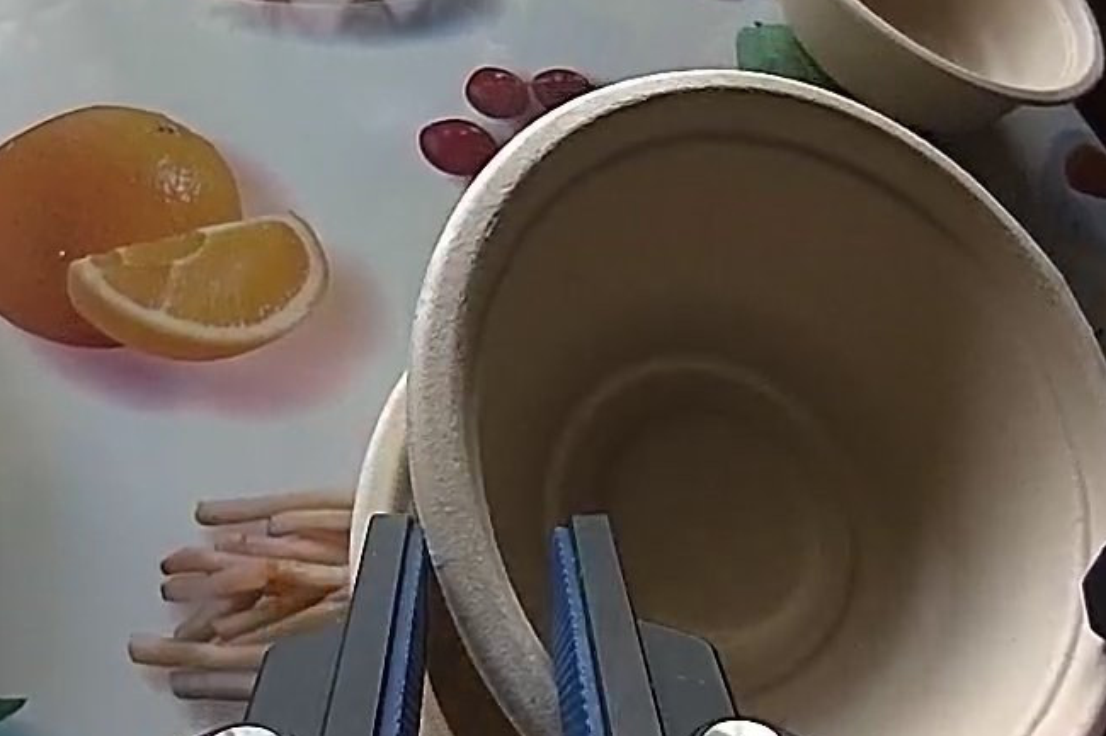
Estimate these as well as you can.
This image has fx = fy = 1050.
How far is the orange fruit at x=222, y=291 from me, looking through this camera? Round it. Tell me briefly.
Estimated at 9 inches.
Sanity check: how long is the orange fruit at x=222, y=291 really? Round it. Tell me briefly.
Roughly 2 inches.
